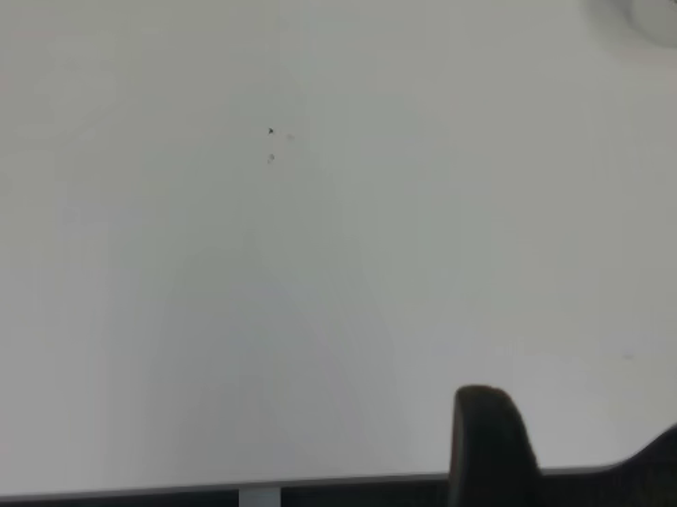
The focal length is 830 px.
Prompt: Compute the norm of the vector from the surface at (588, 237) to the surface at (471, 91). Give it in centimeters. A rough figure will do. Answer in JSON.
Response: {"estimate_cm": 13}

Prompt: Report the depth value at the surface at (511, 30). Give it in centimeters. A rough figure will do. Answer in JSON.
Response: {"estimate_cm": 60}

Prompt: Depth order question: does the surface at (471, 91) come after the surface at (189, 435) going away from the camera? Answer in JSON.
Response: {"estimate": true}

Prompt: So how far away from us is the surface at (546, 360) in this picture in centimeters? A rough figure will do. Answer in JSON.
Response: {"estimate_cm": 49}

